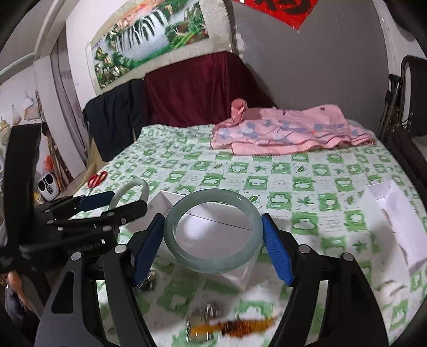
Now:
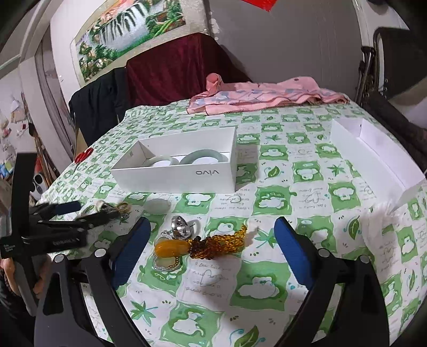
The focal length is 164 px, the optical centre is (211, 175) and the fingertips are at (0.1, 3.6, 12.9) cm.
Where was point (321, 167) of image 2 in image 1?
[347, 245]
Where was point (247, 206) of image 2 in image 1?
[275, 291]
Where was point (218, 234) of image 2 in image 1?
[247, 318]
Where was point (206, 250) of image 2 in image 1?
[236, 331]
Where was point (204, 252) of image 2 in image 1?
[234, 332]
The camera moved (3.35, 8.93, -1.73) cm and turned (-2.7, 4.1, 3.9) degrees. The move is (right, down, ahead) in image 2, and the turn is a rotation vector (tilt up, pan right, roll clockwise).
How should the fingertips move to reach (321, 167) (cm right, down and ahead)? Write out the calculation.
In image 1: (347, 245)
Lens distortion: too large to triangulate
Depth ≈ 19.2 cm
Right of the camera ≈ 15.4 cm
Down from the camera ≈ -1.0 cm
From the fingertips = (right, down, depth) - fingertips = (15.4, -1.0, 19.2) - (0.1, 3.6, 12.9) = (15.3, -4.6, 6.3) cm
Would the fingertips close on that exact spot? no
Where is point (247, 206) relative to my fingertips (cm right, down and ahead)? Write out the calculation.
In image 1: (275, 291)
Lens distortion: too large to triangulate
Depth ≈ 17.6 cm
Right of the camera = (x - centre x) · depth / focal length = (247 - 211) · 17.6 / 164 = 3.9 cm
Down from the camera = (y - centre y) · depth / focal length = (206 - 175) · 17.6 / 164 = 3.3 cm
From the fingertips = (right, down, depth) - fingertips = (3.9, 3.3, 17.6) - (0.1, 3.6, 12.9) = (3.8, -0.3, 4.7) cm
Would the fingertips close on that exact spot? no
